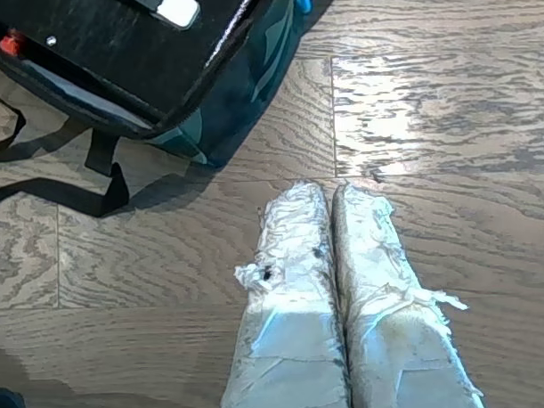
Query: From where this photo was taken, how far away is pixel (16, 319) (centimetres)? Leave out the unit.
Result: 62.1
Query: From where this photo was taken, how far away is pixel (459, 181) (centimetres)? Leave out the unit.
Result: 60.1
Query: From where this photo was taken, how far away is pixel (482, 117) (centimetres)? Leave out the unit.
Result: 60.7
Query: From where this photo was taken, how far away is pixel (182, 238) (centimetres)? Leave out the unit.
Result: 61.7
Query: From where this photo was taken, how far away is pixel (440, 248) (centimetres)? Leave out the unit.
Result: 59.4
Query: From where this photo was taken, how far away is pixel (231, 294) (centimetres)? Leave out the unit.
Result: 60.6
